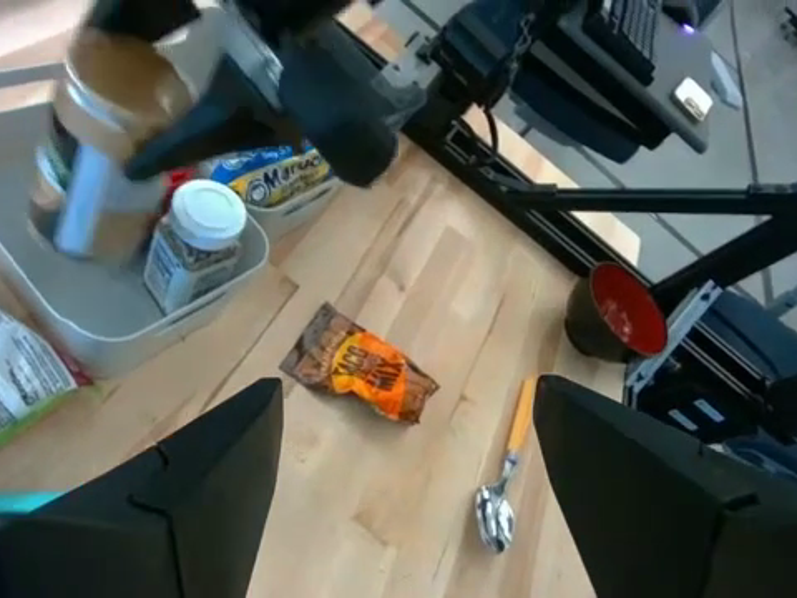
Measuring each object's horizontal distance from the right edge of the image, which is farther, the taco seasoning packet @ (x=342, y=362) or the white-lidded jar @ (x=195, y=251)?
the white-lidded jar
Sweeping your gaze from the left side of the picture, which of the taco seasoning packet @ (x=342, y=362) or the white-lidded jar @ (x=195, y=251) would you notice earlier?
the white-lidded jar
